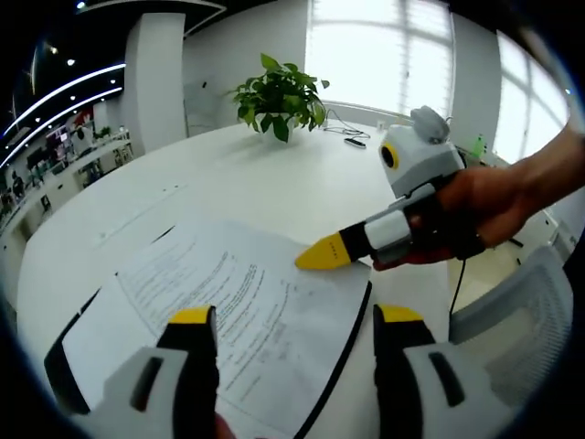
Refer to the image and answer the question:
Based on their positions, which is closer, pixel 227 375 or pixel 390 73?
pixel 227 375

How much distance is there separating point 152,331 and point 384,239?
245 millimetres

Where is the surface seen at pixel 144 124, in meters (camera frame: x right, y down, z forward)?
(-1.951, -1.231, 1.713)

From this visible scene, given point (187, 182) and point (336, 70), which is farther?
point (336, 70)

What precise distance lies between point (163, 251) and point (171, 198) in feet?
0.627

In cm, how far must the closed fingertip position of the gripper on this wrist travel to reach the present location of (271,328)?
7.3

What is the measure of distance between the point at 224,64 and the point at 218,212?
3034 mm

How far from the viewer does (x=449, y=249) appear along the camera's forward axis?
138 millimetres

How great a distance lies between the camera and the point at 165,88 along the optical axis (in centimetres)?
172.3

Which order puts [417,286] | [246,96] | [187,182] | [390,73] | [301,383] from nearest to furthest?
[301,383] → [417,286] → [187,182] → [246,96] → [390,73]

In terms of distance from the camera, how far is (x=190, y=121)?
2.787 m

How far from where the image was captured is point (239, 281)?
21.0 centimetres

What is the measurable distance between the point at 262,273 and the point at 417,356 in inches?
7.59

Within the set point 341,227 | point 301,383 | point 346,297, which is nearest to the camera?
point 301,383

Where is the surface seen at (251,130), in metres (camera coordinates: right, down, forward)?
(-0.250, -0.519, 1.023)

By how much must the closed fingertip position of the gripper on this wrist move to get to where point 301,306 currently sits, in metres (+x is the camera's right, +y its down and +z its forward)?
(0.003, 0.032, 0.070)

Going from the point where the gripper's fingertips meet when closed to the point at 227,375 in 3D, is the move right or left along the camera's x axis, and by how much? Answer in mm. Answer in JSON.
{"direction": "left", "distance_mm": 63}

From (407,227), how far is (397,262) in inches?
2.24

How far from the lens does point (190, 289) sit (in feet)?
0.632

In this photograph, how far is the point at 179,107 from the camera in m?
2.106

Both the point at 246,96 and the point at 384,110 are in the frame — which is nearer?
the point at 246,96

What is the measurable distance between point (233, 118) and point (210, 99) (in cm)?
59.2

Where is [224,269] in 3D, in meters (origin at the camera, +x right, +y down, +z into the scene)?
(-0.087, 0.062, 0.222)

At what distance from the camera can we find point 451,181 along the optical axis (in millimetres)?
121

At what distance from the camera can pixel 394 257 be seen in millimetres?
147

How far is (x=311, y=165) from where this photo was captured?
538mm

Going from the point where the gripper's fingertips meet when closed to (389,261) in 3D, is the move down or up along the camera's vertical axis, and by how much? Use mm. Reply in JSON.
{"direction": "up", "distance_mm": 23}
